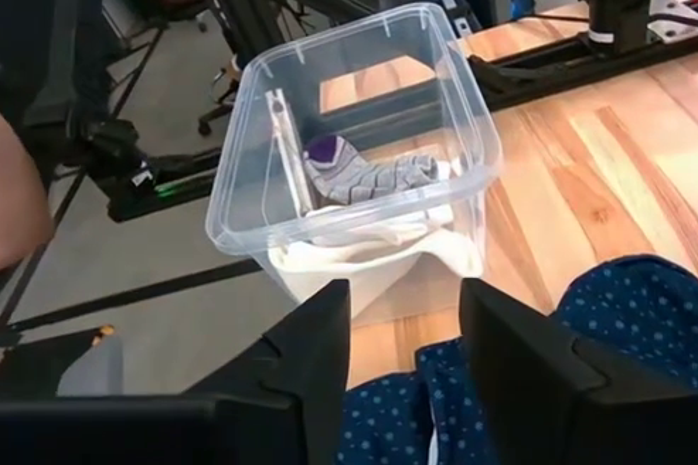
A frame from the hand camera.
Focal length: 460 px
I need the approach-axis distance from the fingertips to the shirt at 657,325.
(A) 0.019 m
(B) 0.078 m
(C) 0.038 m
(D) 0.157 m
(D)
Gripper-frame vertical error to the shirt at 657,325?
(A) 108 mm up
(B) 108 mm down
(B)
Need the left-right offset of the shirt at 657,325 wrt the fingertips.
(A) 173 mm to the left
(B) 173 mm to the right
(B)
